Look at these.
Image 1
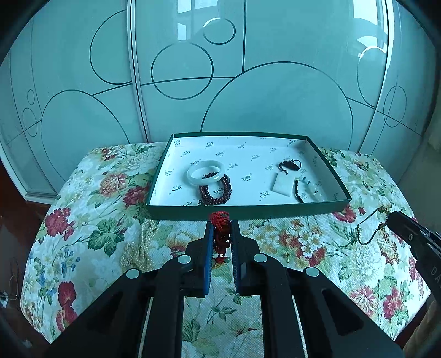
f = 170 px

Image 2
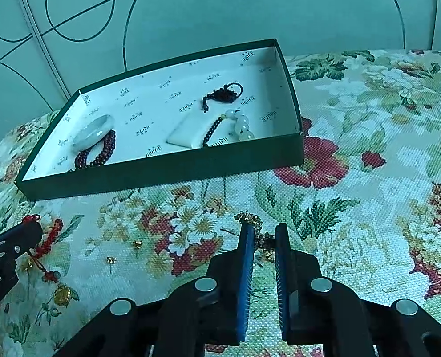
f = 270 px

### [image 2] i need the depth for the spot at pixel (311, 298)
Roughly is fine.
0.07 metres.

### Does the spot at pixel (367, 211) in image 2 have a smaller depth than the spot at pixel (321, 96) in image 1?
Yes.

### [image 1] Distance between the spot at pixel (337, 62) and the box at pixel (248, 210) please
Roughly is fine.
0.45 metres.

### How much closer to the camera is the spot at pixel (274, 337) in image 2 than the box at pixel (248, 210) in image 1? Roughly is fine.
0.09 metres.

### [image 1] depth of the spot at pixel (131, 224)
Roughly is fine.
0.23 metres.

